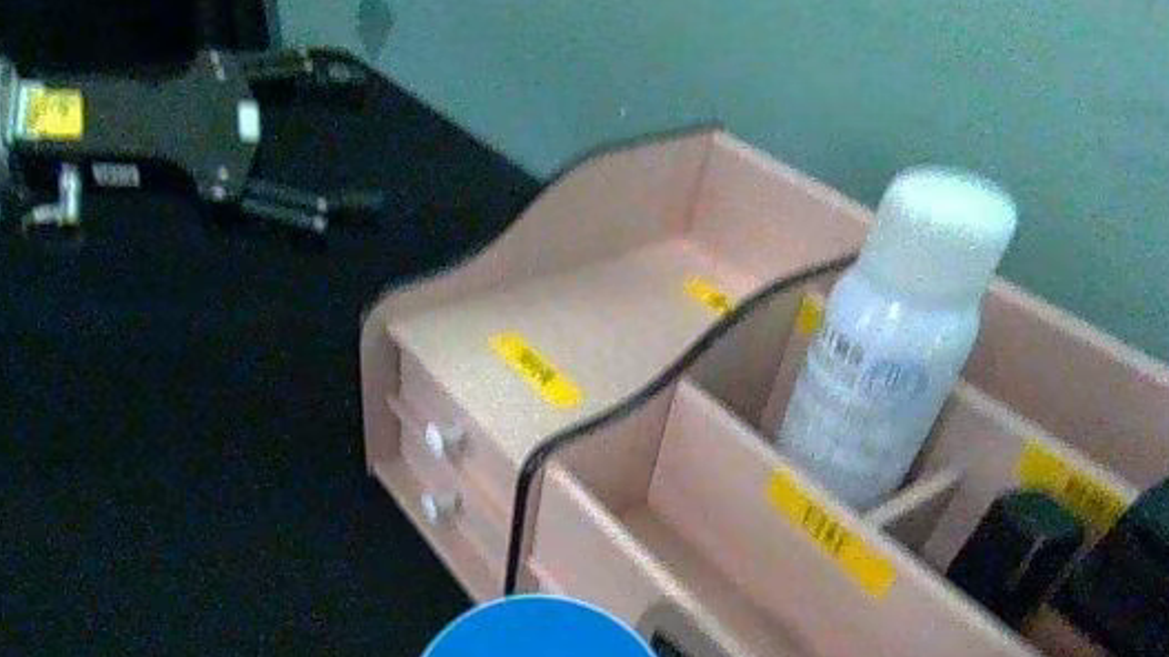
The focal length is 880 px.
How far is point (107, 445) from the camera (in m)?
0.419
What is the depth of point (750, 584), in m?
0.312
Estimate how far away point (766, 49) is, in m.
0.474
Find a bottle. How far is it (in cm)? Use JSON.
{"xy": [888, 354], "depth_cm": 25.3}
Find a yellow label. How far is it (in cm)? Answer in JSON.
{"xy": [804, 509], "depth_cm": 27.7}
